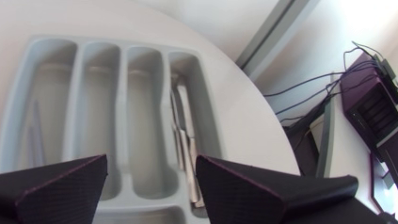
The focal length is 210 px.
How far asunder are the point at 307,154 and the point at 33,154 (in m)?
1.785

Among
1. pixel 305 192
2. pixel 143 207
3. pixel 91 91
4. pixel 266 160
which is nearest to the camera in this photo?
pixel 305 192

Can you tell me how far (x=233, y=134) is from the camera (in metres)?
0.378

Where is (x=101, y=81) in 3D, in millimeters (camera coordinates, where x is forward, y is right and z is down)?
(310, -152, -48)

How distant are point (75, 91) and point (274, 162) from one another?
1.165 feet

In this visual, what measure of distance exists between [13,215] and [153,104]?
11.62 inches

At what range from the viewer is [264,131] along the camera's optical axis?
1.372ft

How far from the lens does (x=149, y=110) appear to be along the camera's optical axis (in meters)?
0.321

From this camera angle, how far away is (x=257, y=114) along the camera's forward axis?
0.436m

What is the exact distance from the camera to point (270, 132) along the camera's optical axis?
42.5cm

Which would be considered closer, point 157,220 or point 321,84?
point 157,220

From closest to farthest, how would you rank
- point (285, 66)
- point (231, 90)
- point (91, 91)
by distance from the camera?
point (91, 91) < point (231, 90) < point (285, 66)

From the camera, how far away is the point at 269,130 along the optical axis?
42.6 centimetres

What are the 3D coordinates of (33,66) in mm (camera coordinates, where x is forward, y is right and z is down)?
(246, -246, -69)

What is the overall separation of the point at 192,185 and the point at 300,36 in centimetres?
77.4

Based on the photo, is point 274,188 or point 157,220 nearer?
point 274,188

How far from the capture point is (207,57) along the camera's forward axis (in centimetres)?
46.6

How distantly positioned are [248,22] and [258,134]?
1.453 feet

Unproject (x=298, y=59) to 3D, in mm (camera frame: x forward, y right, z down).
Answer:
(881, 464, -230)

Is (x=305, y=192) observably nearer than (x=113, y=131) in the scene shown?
Yes

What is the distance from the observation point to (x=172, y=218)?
0.753 ft

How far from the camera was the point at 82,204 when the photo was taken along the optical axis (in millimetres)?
75

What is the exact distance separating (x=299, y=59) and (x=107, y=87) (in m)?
0.859
